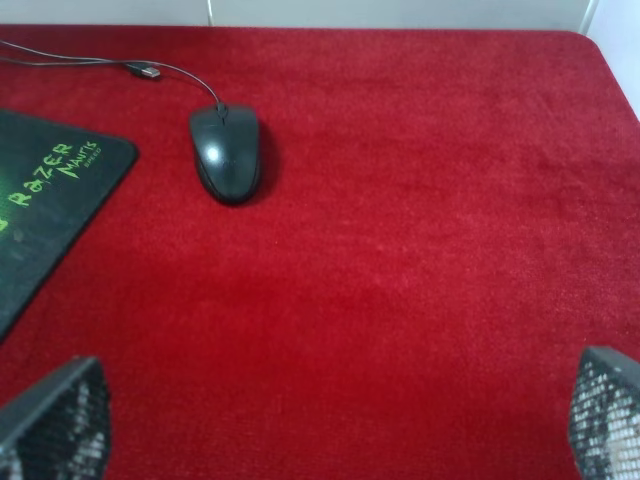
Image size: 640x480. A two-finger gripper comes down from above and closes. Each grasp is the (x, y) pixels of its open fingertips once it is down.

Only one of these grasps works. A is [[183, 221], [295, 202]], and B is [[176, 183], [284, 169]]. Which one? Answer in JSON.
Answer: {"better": "B", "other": "misses"}

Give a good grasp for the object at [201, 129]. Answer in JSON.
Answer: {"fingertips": [[181, 160], [273, 149]]}

